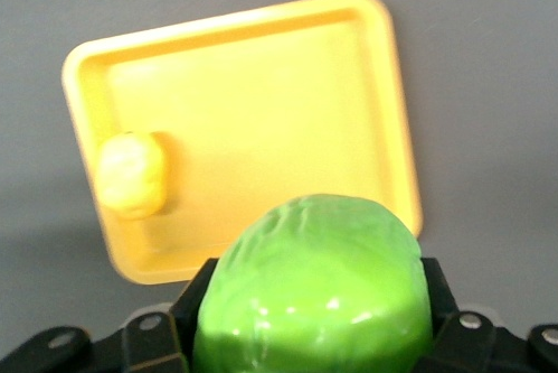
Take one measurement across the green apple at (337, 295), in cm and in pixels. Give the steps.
Actual size ≈ 6.2 cm
Opposite edges: (205, 295), (427, 295)
Size in the image = 427 − 205 = 222 px
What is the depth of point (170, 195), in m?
0.475
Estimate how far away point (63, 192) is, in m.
0.484
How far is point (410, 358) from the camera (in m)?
0.109
